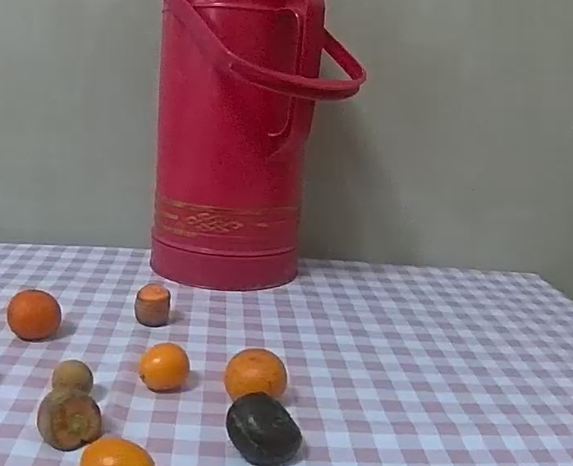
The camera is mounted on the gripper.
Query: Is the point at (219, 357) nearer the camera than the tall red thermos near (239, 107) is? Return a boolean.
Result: true
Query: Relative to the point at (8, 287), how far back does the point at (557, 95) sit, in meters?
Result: 0.19 meters
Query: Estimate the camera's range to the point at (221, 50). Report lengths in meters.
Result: 0.48 meters
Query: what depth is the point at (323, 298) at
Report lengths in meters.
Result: 0.59 meters
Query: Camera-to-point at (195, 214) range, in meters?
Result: 0.57 meters
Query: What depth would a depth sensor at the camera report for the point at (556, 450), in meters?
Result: 0.36 meters
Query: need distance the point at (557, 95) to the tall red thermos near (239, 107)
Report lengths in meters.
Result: 0.43 meters
